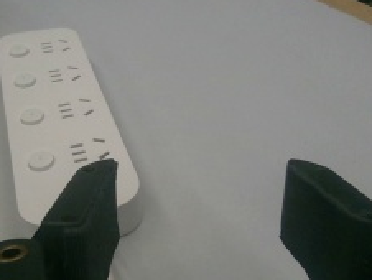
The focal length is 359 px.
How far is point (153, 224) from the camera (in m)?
0.225
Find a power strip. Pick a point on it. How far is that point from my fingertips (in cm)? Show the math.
Where the fingertips would meet: pixel (188, 183), depth ≈ 11.2 cm
Power strip: pixel (59, 114), depth ≈ 24.2 cm
Forward = object depth - fingertip depth = 24.2 - 11.2 = 13.0 cm
Right of the fingertips ≈ -7.7 cm
Down from the fingertips ≈ -3.9 cm
Total distance = sqrt(forward^2 + right^2 + down^2) = sqrt(13.0^2 + (-7.7)^2 + (-3.9)^2) = 15.6 cm
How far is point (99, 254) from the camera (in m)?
0.079
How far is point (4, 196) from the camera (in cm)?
23.3
